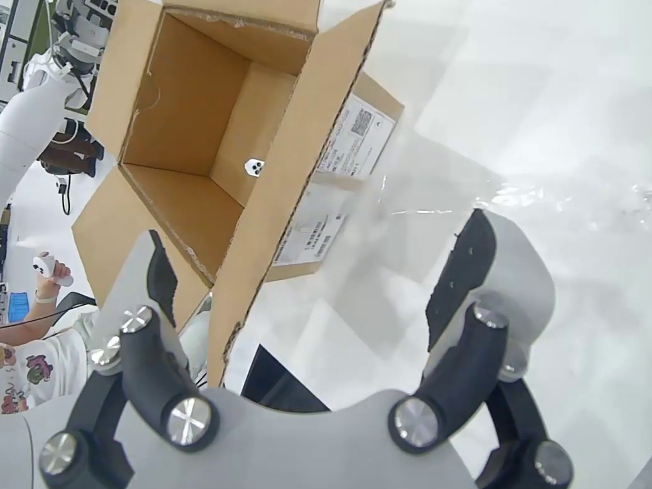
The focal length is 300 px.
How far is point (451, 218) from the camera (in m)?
0.30
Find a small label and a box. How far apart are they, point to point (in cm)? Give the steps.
Small label: pixel (362, 129), depth ≈ 29.2 cm
Box: pixel (225, 74), depth ≈ 47.5 cm
Offset in the image plane ≈ 23.8 cm
Depth offset = 47.5 - 29.2 = 18.3 cm
Straight-line distance = sqrt(offset in the image plane^2 + depth offset^2) = sqrt(23.8^2 + 18.3^2) = 30.0 cm
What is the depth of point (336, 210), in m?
0.35
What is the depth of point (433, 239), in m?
0.31
